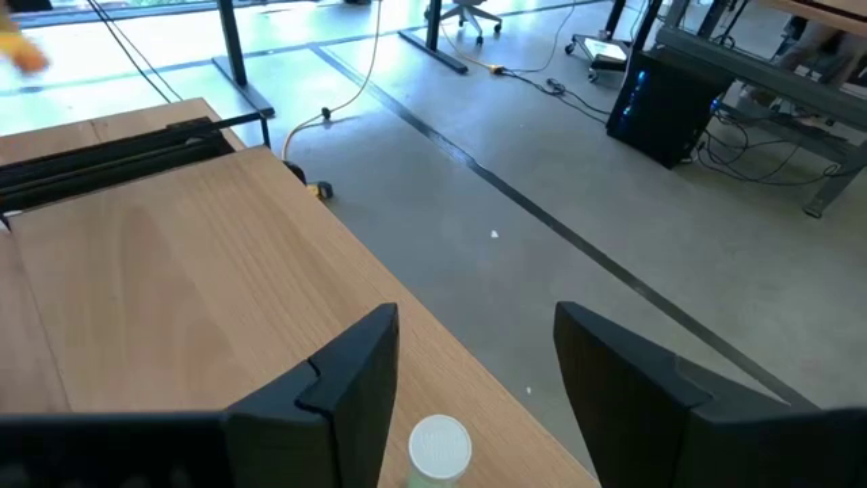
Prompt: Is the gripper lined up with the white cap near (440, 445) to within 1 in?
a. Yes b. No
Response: b

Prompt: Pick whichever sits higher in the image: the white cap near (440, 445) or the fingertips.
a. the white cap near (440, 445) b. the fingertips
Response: b

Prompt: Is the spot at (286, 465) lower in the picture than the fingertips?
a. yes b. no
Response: a

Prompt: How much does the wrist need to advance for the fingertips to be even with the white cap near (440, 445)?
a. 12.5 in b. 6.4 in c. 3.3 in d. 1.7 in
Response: d

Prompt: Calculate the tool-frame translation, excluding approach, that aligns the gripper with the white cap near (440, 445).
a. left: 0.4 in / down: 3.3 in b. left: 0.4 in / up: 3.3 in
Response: a

